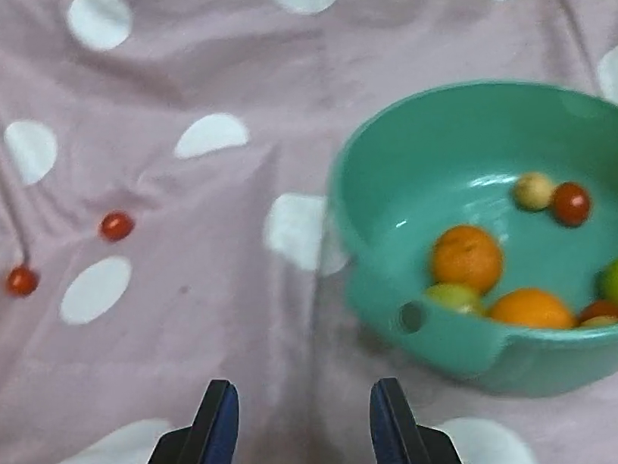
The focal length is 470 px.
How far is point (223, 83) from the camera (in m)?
0.417
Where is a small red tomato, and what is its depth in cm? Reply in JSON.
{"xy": [569, 205], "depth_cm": 26.7}
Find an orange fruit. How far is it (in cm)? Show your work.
Pixel: (468, 255)
Opposite edges: (432, 248), (502, 267)
Size in pixels = sqrt((502 - 432)^2 + (267 - 248)^2) = 73 px
Actual size: about 4.0 cm
Depth = focal length * actual size / size in pixels = 470 * 4.0 / 73 = 25.8 cm
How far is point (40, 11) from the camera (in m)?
0.374
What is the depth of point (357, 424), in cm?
22.0
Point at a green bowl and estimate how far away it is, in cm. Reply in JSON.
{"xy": [443, 156], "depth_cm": 29.8}
